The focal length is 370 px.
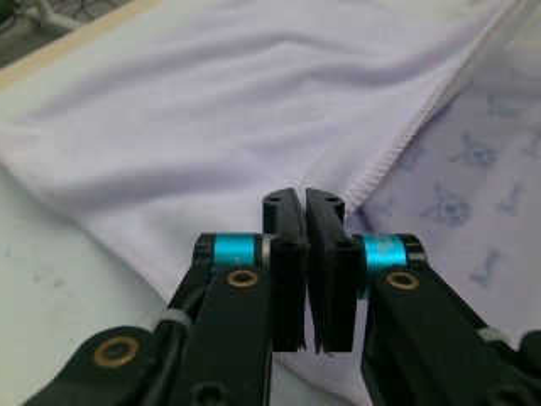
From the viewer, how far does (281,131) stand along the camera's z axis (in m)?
0.265

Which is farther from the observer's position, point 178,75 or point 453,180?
point 178,75

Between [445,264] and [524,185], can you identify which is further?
[524,185]

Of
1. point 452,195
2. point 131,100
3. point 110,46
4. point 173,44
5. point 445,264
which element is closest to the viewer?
point 445,264

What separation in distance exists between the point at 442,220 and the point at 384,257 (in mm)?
152

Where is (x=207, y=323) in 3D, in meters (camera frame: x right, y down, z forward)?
(-0.011, 0.020, 0.061)

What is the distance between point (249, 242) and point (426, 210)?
165 millimetres

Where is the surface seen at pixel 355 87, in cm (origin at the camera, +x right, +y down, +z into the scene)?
(7.0, -9.5, 30.2)

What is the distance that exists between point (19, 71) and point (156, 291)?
286 mm

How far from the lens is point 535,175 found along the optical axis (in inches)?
9.24

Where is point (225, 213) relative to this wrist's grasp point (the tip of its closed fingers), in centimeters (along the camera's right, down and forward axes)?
(-3.4, 0.0, 9.6)

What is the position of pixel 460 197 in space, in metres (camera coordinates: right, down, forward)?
(0.116, -0.004, 0.225)

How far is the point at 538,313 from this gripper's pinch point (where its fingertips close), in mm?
147

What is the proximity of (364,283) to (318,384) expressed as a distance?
3.96 inches

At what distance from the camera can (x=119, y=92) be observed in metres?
0.296

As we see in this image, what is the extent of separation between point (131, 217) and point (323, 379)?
0.142 meters

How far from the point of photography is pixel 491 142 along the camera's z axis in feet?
0.837

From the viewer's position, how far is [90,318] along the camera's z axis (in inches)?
7.34

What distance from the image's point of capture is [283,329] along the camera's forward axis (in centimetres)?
8.6

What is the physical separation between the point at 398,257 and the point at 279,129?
0.198 m

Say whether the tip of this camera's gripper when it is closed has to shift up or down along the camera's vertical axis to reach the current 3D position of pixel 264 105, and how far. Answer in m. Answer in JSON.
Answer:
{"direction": "up", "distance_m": 0.082}

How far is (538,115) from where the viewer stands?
271mm

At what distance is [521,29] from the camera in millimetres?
348

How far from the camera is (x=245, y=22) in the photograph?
0.349 m

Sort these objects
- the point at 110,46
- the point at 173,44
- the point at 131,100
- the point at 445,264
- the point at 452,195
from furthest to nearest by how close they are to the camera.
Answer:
the point at 110,46 > the point at 173,44 > the point at 131,100 > the point at 452,195 > the point at 445,264

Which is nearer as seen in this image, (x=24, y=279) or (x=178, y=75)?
(x=24, y=279)

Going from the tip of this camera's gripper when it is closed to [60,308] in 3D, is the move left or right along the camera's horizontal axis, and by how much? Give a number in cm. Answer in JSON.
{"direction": "left", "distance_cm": 12.0}
